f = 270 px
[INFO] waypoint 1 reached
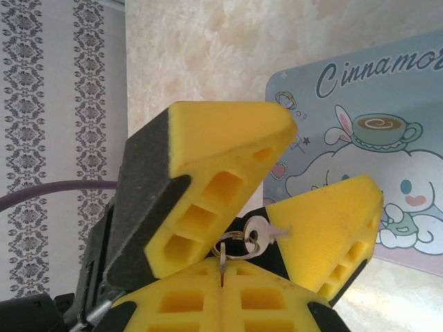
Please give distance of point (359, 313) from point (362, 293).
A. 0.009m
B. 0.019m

B.

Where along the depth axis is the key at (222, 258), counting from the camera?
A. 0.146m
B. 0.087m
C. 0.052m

B.

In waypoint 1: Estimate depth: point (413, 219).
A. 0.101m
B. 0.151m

B.

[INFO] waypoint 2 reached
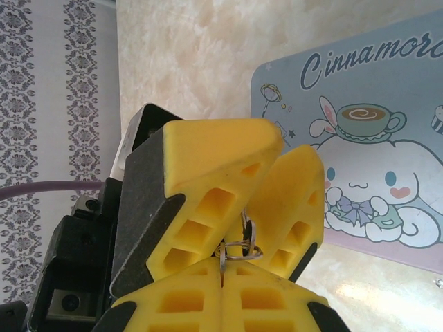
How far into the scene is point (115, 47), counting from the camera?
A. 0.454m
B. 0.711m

B.

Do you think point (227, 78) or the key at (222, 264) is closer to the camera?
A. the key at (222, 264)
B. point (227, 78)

A.

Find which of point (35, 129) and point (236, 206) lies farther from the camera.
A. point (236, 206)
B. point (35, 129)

B.

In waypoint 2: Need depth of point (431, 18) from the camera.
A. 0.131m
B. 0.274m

A.

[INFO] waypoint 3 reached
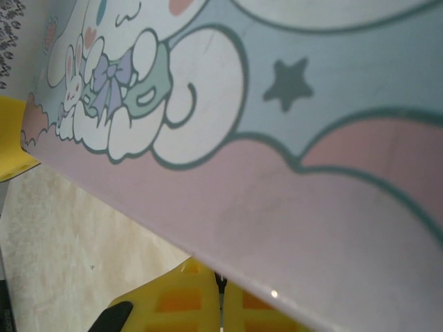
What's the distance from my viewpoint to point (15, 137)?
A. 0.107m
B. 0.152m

B.

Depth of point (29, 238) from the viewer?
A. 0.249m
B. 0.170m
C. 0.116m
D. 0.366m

D.

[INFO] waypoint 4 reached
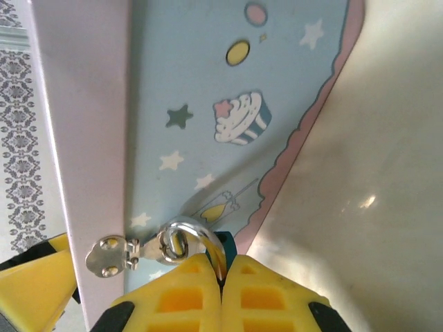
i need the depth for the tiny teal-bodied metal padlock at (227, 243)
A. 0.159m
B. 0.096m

B.

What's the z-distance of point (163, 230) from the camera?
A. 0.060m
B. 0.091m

B.

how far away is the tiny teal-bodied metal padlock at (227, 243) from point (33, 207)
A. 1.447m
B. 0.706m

B.

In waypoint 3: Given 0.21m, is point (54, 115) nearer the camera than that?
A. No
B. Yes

B.

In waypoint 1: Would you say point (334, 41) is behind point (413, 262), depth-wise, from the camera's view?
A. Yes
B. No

A.

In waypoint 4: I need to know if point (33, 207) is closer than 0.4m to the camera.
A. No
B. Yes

A.

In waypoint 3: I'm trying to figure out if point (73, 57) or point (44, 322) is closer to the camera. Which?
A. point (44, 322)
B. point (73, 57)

B.

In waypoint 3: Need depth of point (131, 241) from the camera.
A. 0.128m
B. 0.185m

B.

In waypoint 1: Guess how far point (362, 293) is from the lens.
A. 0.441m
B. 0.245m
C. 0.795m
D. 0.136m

B.

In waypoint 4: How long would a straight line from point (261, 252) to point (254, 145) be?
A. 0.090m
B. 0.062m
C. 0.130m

B.

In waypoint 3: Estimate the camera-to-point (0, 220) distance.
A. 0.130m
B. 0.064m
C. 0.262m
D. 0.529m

D.

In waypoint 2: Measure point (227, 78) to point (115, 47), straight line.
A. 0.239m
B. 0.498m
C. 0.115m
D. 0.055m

B.

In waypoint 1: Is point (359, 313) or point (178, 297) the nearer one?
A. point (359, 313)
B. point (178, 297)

B.

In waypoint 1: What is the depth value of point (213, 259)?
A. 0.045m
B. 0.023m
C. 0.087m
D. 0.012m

C.

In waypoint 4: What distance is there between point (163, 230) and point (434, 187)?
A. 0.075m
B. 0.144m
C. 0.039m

A.

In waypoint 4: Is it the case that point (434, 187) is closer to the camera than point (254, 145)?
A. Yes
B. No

A.

